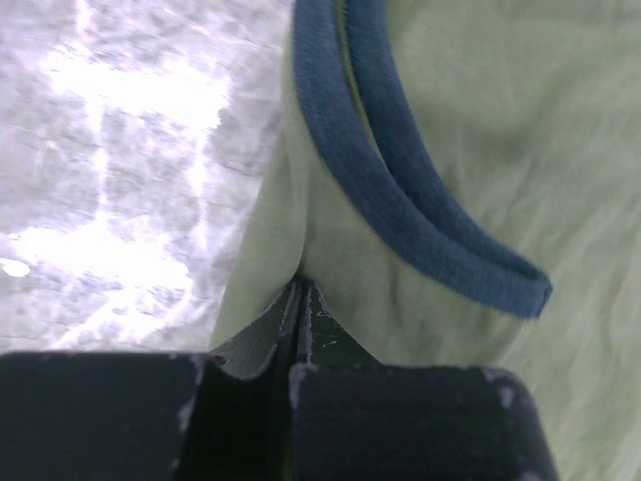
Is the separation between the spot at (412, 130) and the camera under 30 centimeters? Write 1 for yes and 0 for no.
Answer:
1
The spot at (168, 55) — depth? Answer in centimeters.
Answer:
12.6 centimeters
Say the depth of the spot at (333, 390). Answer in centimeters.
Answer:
3.2 centimeters
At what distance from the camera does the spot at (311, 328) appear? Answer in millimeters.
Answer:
96 millimeters
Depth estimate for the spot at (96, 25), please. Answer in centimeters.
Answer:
12.1 centimeters
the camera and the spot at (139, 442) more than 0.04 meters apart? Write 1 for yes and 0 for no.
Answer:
0
